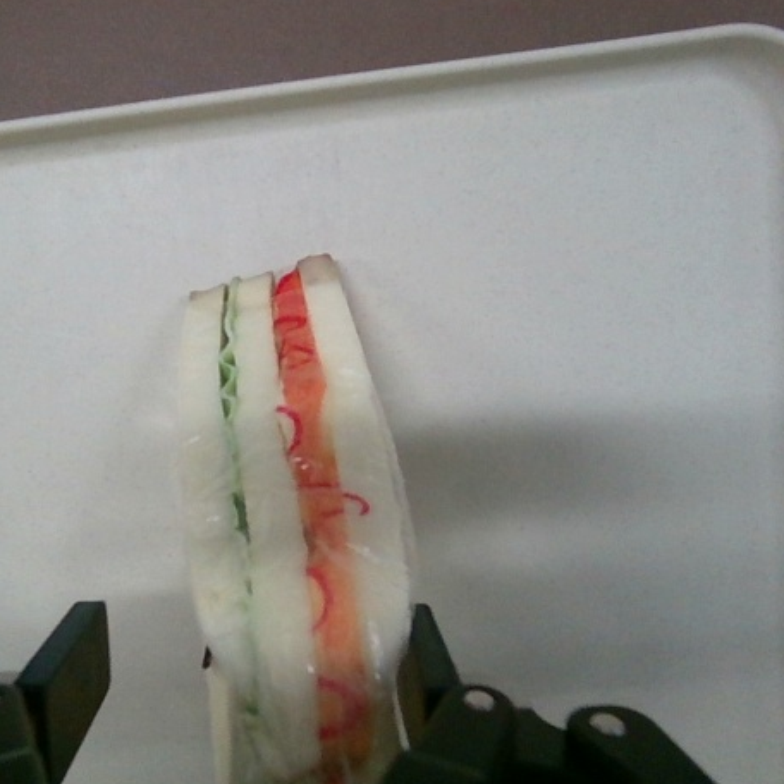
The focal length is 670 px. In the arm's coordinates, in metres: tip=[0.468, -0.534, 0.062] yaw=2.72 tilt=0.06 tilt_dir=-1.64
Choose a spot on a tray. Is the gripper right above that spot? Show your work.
Tray: at (588, 239)
Spot straight below the gripper: (255, 626)
Offset right in the picture ≈ 0.100 m
Offset up in the picture ≈ 0.101 m
Picture right, in the arm's axes = (cos(yaw), sin(yaw)) = (cos(2.72), sin(2.72)) = (-0.912, 0.409)
Picture up, in the arm's axes = (-sin(yaw), cos(yaw)) = (-0.409, -0.912)
Move = offset right × picture right + offset up × picture up = 0.100 × (-0.912, 0.409) + 0.101 × (-0.409, -0.912) = (-0.133, -0.051) m
New position = tip + move = (0.468, -0.534) + (-0.133, -0.051) = (0.335, -0.585) m
Length of the move = √((-0.133)² + (-0.051)²) = 0.142 m
Lined up (within 0.02 m)? 0.142 ≥ 0.02, so no
